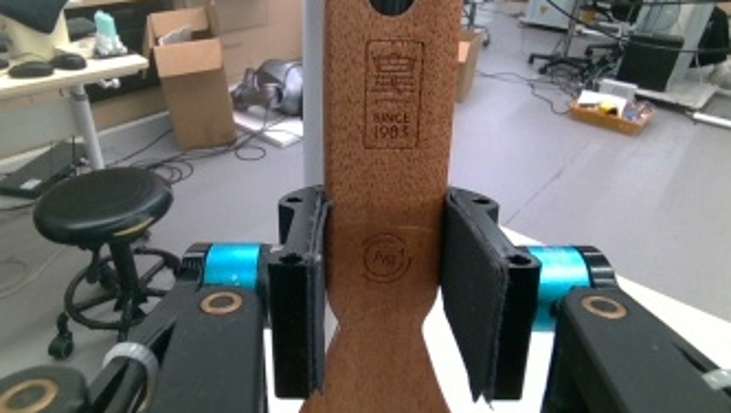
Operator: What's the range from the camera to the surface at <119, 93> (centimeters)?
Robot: Around 239.4cm.
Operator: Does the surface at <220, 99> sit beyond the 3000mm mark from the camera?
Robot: No.
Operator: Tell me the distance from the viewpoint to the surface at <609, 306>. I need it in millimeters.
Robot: Around 71mm.
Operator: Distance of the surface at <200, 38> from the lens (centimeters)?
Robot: Around 235.1cm.
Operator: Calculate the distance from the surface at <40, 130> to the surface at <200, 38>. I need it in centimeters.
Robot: Around 96.9cm.
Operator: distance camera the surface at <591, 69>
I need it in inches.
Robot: Around 134.3in.
